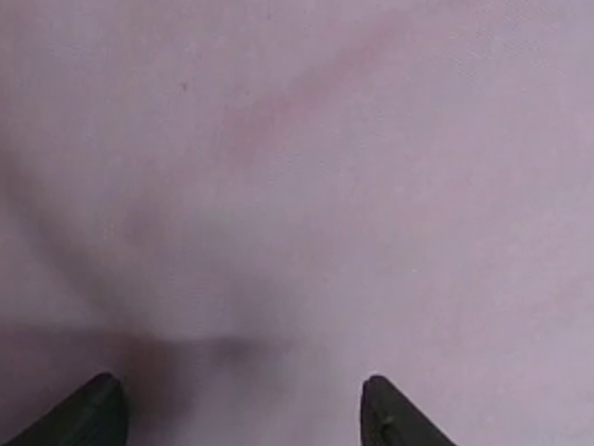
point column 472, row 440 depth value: 19.2 centimetres
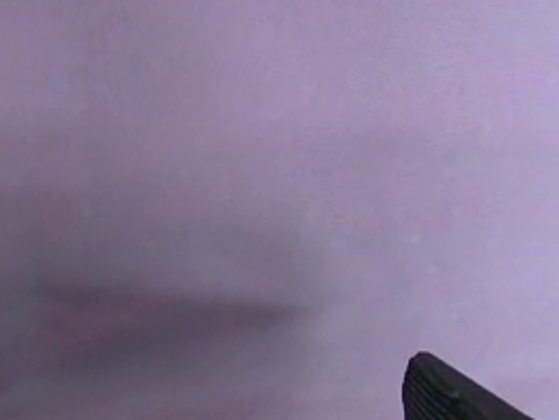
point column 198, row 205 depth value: 15.5 centimetres
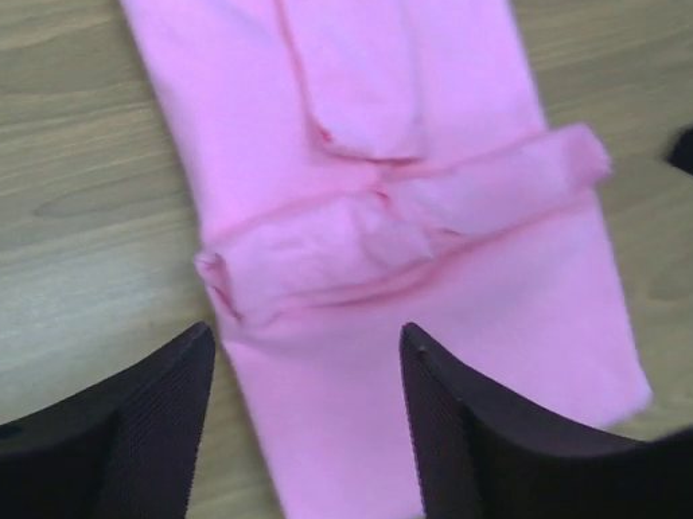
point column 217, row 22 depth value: 26.2 centimetres
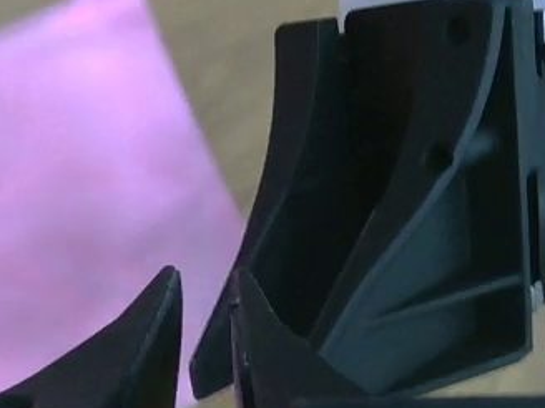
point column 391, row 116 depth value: 20.4 centimetres
